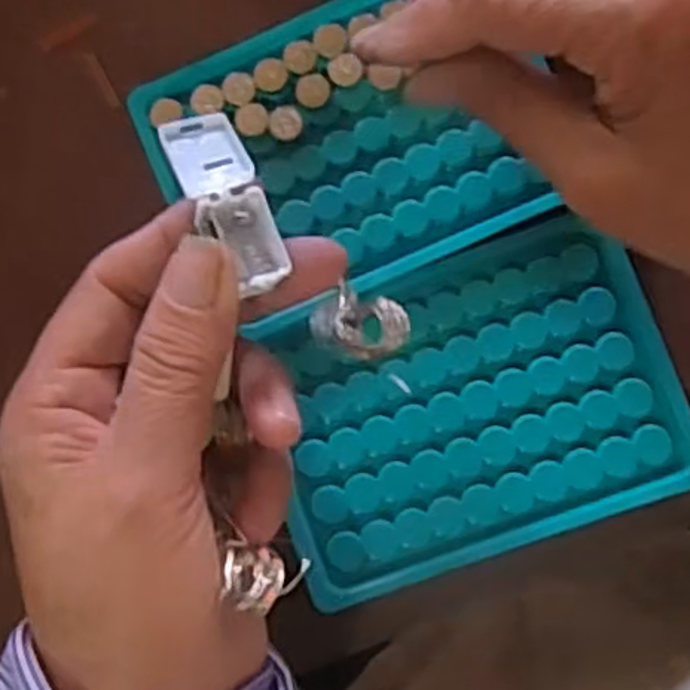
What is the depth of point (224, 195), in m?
0.243
